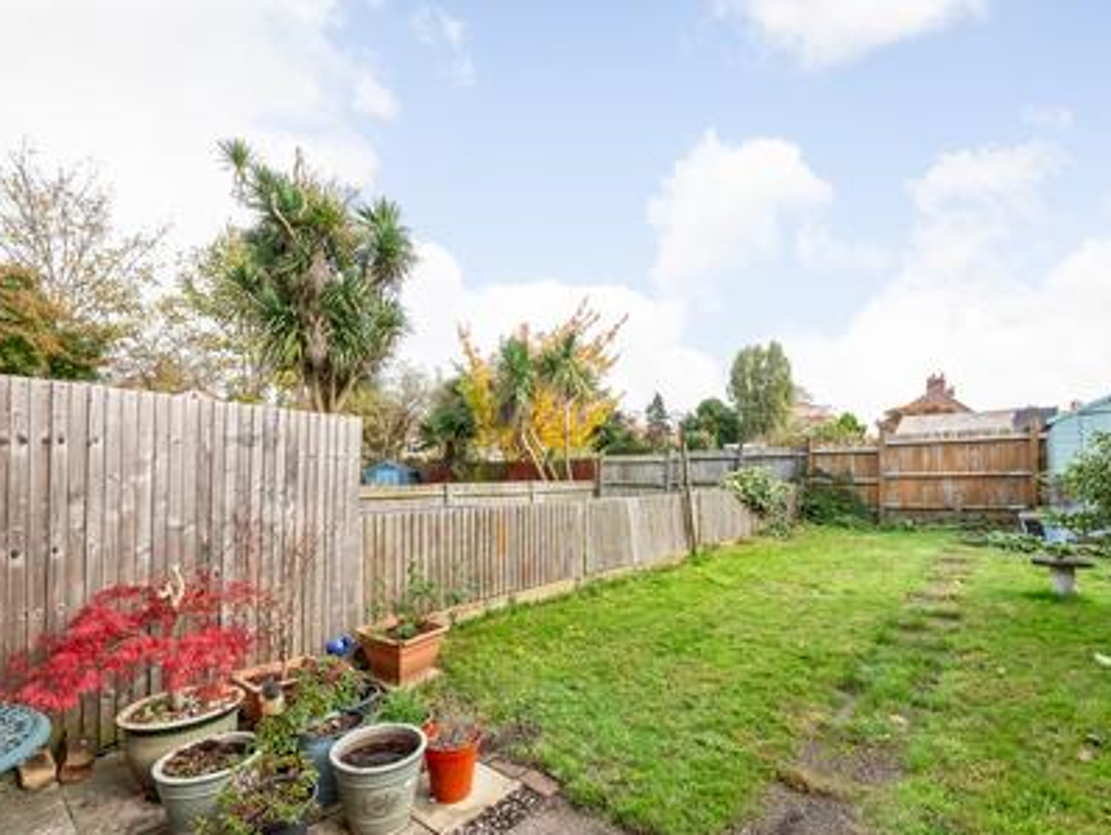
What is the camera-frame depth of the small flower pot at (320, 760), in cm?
224.4
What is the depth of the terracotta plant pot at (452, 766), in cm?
227.9
